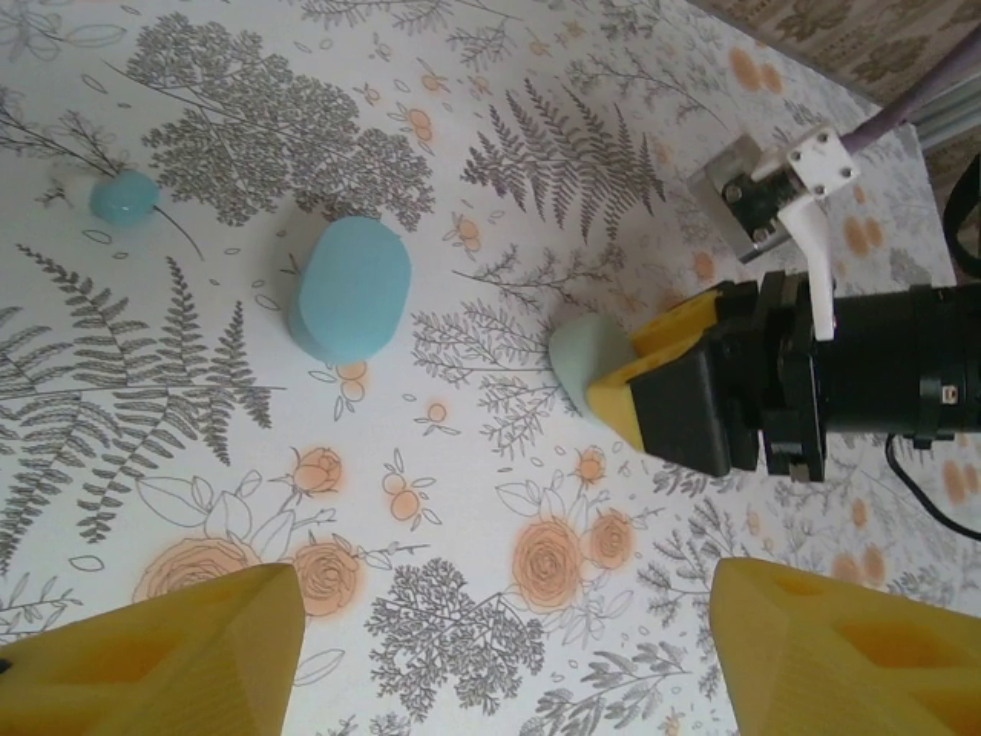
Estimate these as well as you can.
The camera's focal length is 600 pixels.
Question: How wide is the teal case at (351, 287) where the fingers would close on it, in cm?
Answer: 4.1 cm

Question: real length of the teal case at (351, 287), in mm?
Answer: 60 mm

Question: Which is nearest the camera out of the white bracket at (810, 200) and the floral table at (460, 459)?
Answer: the white bracket

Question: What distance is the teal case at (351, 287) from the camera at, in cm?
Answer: 23.0 cm

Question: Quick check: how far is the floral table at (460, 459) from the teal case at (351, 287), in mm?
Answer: 90 mm

